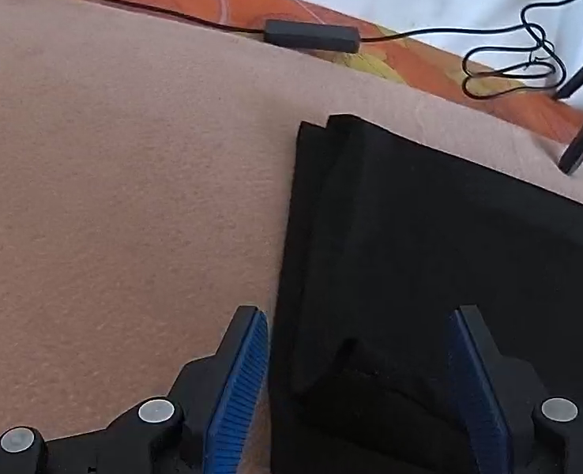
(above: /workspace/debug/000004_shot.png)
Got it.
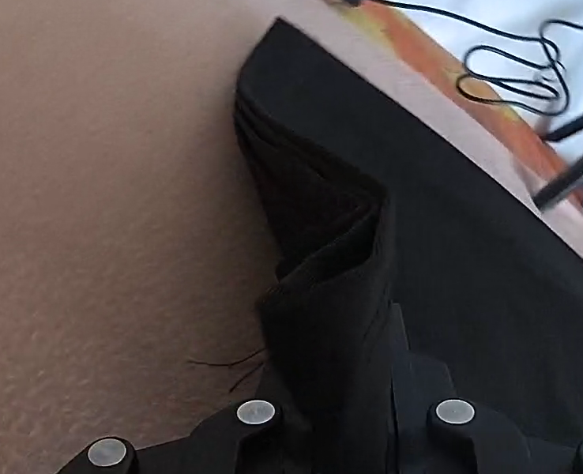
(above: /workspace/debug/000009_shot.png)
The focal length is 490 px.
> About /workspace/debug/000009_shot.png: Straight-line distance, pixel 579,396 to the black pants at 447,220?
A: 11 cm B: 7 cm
A
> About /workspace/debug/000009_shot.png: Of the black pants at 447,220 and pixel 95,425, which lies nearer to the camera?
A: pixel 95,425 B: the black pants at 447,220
A
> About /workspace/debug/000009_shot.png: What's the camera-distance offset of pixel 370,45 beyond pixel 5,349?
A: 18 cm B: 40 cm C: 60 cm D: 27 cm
A
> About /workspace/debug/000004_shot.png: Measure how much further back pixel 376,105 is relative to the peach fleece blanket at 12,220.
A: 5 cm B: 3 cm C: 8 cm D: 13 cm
D
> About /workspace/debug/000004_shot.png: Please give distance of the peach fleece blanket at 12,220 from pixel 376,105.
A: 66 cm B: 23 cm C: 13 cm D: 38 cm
B
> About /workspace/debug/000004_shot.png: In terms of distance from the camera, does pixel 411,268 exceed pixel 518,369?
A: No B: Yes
B
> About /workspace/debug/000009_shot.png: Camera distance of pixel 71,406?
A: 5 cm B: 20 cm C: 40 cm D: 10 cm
D
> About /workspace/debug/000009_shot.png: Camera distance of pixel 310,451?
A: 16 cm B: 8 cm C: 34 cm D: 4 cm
B
